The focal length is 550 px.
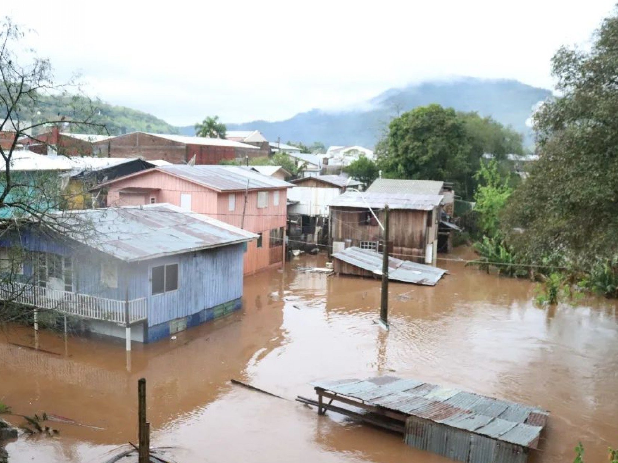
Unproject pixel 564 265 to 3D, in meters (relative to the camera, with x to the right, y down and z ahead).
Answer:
(9.76, 1.28, 21.56)

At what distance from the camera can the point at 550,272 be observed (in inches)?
1157

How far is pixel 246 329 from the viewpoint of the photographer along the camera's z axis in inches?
786

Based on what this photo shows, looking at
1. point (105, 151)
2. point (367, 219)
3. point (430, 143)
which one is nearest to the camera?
point (367, 219)

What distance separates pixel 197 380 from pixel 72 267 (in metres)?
5.77

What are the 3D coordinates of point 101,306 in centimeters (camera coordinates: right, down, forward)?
(-636, 231, 1664)

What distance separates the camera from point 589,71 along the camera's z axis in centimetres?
1304

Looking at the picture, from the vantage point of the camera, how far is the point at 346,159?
73.3 m

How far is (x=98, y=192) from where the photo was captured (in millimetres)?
22012

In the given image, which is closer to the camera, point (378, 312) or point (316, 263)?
point (378, 312)

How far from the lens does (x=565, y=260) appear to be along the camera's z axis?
19.1 m

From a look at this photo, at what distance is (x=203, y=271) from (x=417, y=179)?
2768 centimetres

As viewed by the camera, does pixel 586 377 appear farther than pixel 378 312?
No

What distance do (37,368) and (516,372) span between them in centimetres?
1414

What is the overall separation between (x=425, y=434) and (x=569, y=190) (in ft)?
20.7

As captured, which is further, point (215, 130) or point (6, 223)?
point (215, 130)

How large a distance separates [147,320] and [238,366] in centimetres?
328

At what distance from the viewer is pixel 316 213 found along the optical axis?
36801 mm

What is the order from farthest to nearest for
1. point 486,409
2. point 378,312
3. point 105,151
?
point 105,151 > point 378,312 > point 486,409

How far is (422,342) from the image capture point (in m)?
19.4

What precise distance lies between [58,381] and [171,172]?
46.9 ft

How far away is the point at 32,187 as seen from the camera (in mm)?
10115

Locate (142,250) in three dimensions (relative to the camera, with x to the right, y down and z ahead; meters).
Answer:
(-5.10, 0.59, 16.67)
